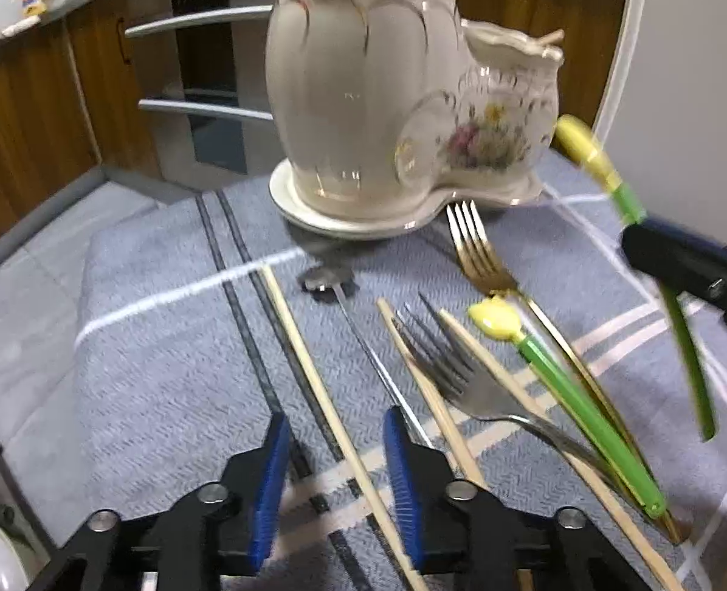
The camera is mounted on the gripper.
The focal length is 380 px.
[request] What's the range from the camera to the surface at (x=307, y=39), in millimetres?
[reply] approximately 121 millimetres
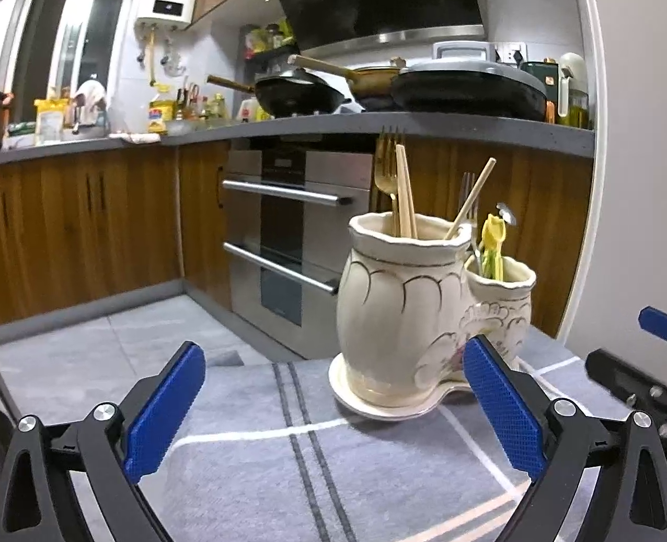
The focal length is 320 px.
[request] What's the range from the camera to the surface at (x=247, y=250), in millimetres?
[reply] approximately 1032 millimetres
